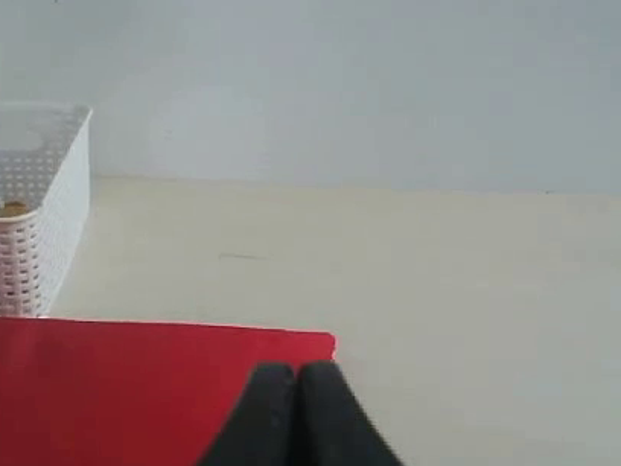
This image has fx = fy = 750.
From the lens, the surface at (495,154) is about 692 millimetres away.
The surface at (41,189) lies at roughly 654 millimetres from the camera.
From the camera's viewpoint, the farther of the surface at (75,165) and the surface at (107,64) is the surface at (107,64).
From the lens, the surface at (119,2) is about 627 millimetres away.
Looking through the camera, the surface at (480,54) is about 641 millimetres away.
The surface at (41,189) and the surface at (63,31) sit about 139 millimetres from each other.
